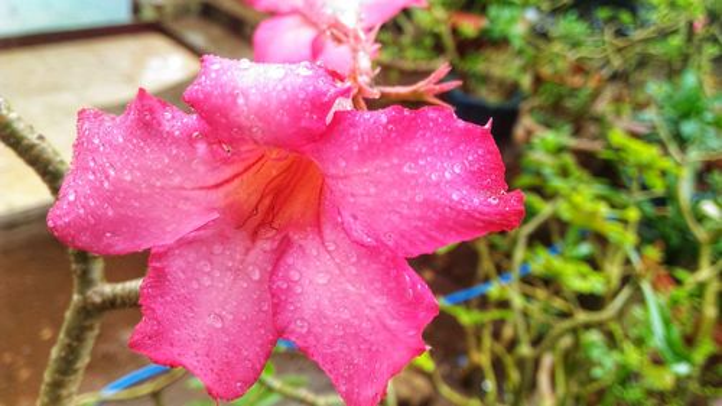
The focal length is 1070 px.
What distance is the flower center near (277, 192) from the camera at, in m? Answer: 0.188 meters
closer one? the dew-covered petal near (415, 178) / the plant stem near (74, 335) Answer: The dew-covered petal
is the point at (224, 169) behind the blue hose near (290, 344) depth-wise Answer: Nope
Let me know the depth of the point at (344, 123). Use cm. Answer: 16.4 centimeters
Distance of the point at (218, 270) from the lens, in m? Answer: 0.175 meters
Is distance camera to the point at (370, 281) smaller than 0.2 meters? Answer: Yep
